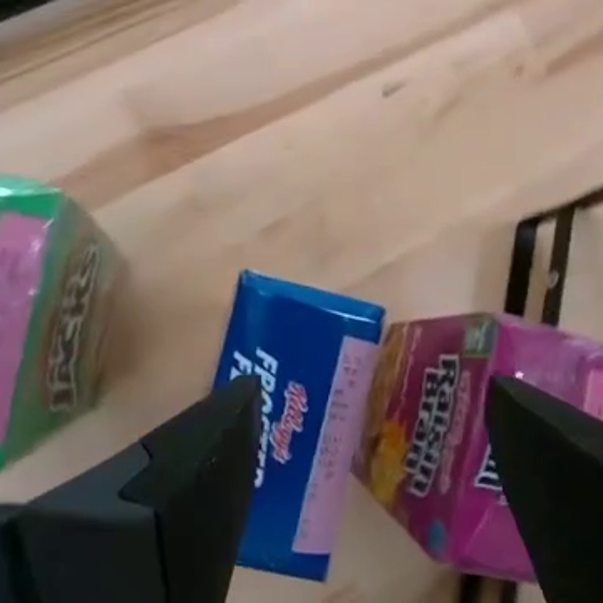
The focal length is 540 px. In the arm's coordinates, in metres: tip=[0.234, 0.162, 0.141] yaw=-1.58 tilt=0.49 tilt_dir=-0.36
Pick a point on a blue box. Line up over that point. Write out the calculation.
Blue box: at (288, 424)
Where the gripper would land: (351, 393)
Error right in the image: about -0.016 m
Error up in the image: about -0.007 m
Image right, in the arm's axes = (cos(yaw), sin(yaw)) = (cos(-1.58), sin(-1.58)) = (-0.009, -1.000)
Image up, in the arm's axes = (-sin(yaw), cos(yaw)) = (1.000, -0.009)
Move = error right * image right + error up * image up = -0.016 * (-0.009, -1.000) + (-0.007) * (1.000, -0.009) = (-0.007, 0.016) m
Target = tip + move = (0.234, 0.162) + (-0.007, 0.016) = (0.227, 0.178) m
Distance to move = sqrt((-0.007)^2 + 0.016^2) = 0.017 m
Lined up already (within 0.02 m)? 0.017 < 0.02, so yes
